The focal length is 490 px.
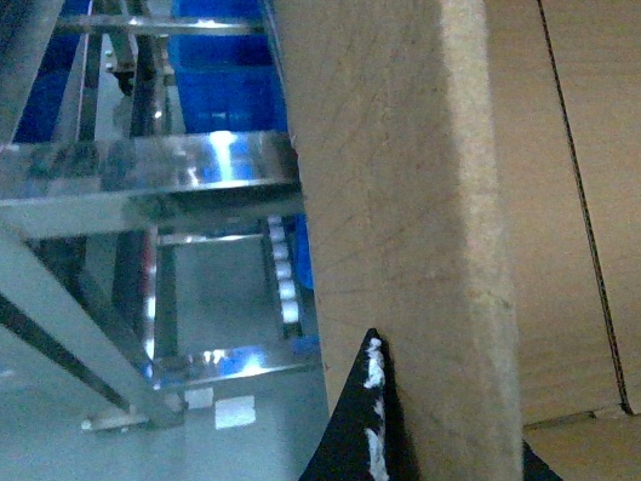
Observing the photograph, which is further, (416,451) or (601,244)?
(601,244)

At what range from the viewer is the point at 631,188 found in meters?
0.270

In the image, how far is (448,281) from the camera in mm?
60

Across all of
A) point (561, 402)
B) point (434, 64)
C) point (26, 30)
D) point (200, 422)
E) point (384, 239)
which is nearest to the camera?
point (434, 64)

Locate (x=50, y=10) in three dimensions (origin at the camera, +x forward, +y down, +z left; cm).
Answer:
(41.4, -18.7, 21.8)

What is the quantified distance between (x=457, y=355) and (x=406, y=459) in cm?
2.3

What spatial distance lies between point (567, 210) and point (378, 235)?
21.1 cm

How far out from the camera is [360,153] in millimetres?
94

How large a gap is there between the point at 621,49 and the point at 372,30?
0.286 m

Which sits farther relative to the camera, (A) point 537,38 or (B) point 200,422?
(B) point 200,422

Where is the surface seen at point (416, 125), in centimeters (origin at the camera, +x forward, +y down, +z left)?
(6.5, -1.5, -1.3)

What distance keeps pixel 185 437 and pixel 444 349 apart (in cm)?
81.2

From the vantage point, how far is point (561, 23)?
28.2 centimetres

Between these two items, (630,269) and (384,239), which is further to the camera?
(630,269)

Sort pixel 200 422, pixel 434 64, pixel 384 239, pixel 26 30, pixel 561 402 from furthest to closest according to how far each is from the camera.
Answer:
pixel 200 422 > pixel 26 30 > pixel 561 402 > pixel 384 239 > pixel 434 64

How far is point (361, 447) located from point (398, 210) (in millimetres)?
35

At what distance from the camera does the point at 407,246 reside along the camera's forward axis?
73mm

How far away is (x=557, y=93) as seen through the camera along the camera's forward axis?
0.891ft

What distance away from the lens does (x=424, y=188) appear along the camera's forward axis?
2.53 inches

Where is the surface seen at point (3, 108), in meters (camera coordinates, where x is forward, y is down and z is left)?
(0.321, -0.083, 0.198)

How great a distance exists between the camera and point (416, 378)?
7.2 cm

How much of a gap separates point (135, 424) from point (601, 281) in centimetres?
73.1

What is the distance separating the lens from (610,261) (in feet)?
0.848
